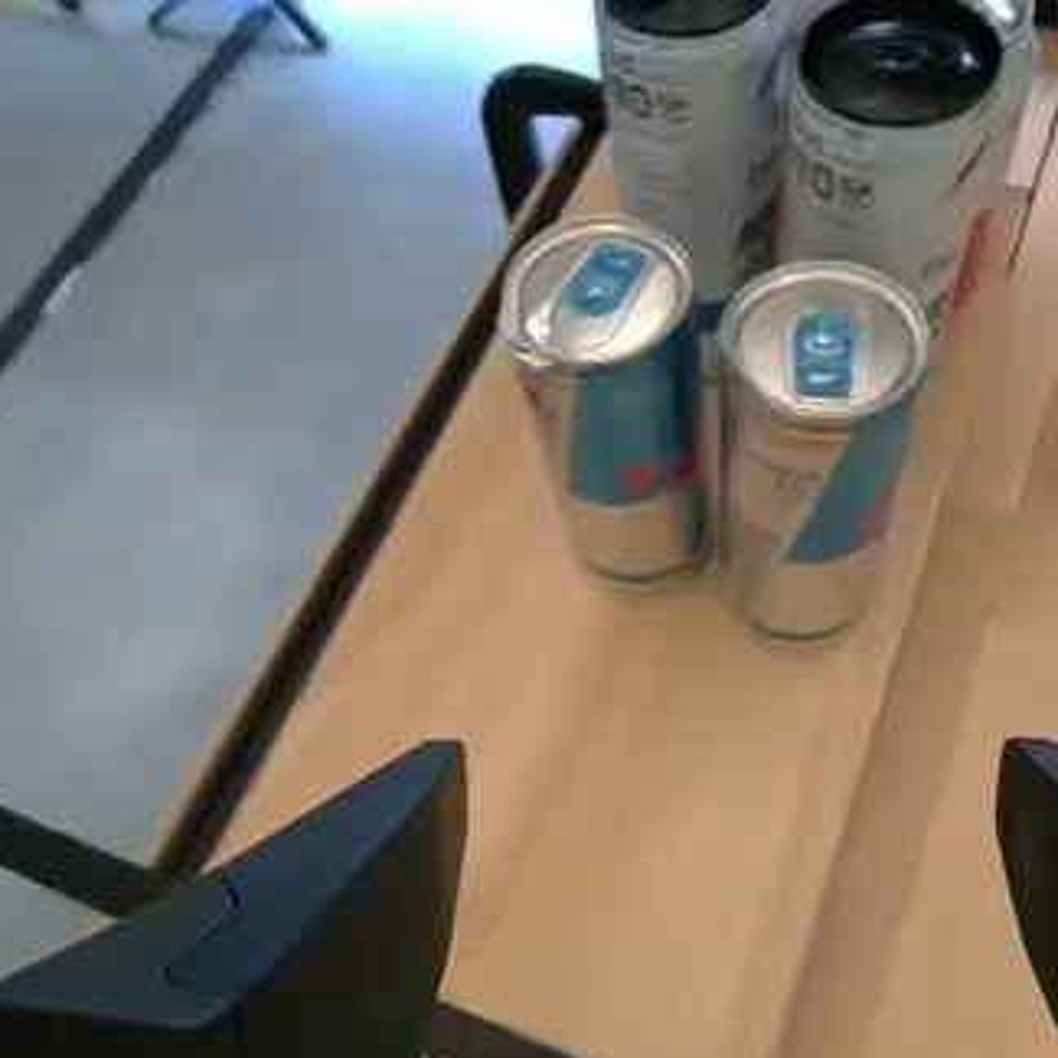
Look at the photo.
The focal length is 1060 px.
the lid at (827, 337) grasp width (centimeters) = 5
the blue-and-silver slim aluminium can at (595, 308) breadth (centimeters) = 5
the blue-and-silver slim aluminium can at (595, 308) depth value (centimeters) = 28
